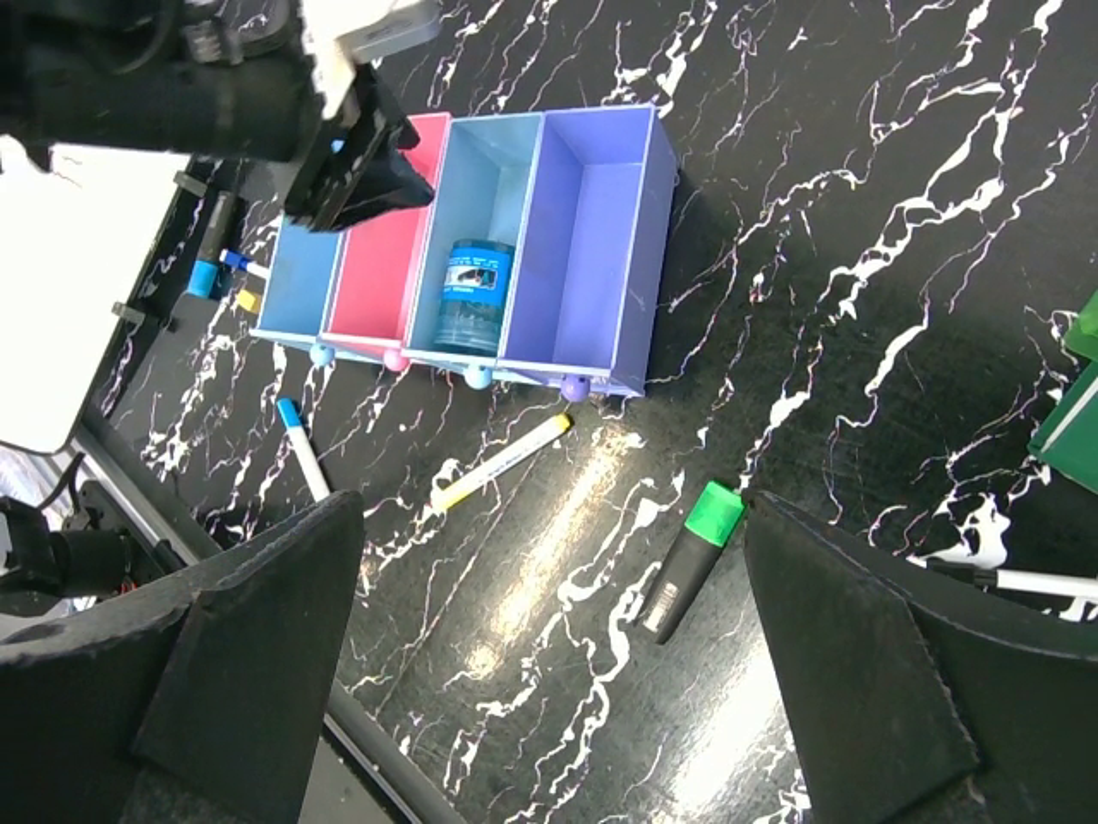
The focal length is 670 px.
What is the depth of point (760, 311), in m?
0.425
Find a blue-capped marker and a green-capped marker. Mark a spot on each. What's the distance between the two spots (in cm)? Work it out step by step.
Blue-capped marker: pixel (287, 411), depth: about 58.2 cm
Green-capped marker: pixel (711, 524), depth: about 40.5 cm
Difference across the image: about 33.4 cm
Depth difference = 58.2 - 40.5 = 17.7 cm
Straight-line distance = sqrt(difference across the image^2 + depth difference^2) = sqrt(33.4^2 + 17.7^2) = 37.8 cm
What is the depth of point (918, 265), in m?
0.389
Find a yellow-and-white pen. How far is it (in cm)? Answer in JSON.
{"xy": [443, 498], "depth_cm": 50.7}
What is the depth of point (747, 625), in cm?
40.4
